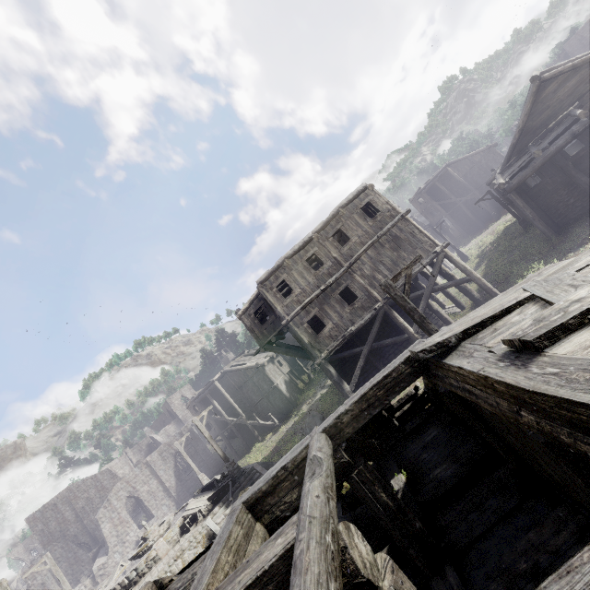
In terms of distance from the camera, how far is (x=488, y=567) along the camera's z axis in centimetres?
463

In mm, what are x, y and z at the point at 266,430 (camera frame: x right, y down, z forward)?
(-3518, 17011, 36906)

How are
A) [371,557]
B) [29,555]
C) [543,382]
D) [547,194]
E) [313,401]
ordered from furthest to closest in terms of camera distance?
[29,555] → [313,401] → [547,194] → [371,557] → [543,382]

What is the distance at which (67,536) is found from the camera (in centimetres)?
4475

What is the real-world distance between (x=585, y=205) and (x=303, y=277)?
17.8 metres

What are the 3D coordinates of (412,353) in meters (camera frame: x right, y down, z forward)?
(1.70, 0.85, 4.27)

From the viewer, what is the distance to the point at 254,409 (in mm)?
36969

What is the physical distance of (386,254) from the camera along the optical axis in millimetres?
16828

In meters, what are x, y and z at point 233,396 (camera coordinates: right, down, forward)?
(-7.94, 13.20, 38.22)

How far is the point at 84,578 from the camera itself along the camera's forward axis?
32406 mm

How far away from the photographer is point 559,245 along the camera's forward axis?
55.0 feet

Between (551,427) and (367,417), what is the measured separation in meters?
3.23

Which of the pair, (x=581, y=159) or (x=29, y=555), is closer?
(x=581, y=159)

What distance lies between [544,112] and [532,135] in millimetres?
1226

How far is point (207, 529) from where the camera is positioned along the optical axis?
1588cm

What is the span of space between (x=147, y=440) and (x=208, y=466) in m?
31.4

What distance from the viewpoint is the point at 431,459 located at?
7832 mm

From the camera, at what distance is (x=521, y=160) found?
59.4 feet

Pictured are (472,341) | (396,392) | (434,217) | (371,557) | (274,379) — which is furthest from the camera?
(434,217)

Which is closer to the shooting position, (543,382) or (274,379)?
(543,382)

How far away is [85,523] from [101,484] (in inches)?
203

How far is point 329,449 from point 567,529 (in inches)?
139

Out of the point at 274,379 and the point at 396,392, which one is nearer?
the point at 396,392
